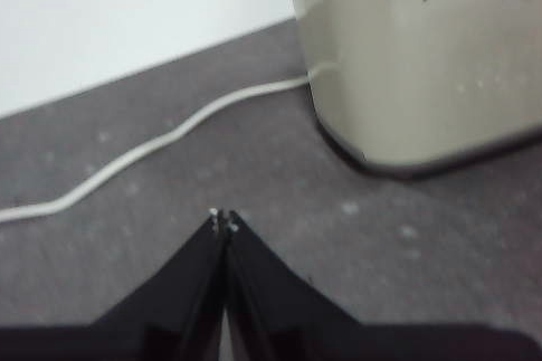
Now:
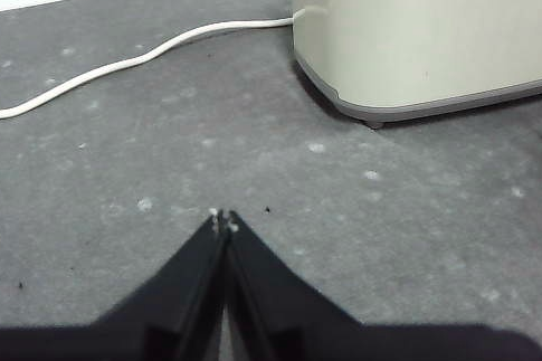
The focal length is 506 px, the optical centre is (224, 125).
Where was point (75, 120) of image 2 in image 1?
[118, 206]
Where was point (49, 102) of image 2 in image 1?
[92, 190]
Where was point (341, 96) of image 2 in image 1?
[366, 153]
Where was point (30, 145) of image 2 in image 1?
[79, 237]
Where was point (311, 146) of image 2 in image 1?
[345, 208]
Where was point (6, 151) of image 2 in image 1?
[57, 245]
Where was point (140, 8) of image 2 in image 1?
[165, 84]
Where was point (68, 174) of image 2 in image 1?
[117, 262]
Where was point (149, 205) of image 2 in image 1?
hidden
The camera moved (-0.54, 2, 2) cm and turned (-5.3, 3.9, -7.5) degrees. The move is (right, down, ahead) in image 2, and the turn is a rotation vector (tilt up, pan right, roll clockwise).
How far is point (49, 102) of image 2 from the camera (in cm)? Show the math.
In image 1: (92, 190)
Lens distortion: small
Corrected for the turn = (92, 190) rotated by (5.3, -3.9, 7.5) degrees = (51, 124)
Disparity in y = 124 - 102 = 22 px
Pixels from centre = 124 - 125 = -1 px
Depth = (focal length * move down - pixels from centre * move ahead) / disparity = (506 * 2 - (-1) * 2) / 22 = (1012 - (-2)) / 22 = 1014 / 22 = 46.1 cm
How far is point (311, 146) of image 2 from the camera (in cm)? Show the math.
In image 1: (345, 208)
Lens distortion: small
Corrected for the turn = (345, 208) rotated by (5.3, -3.9, 7.5) degrees = (299, 172)
Disparity in y = 172 - 146 = 26 px
Pixels from centre = 172 - 125 = 47 px
Depth = (focal length * move down - pixels from centre * move ahead) / disparity = (506 * 2 - 47 * 2) / 26 = (1012 - 94) / 26 = 918 / 26 = 35.3 cm
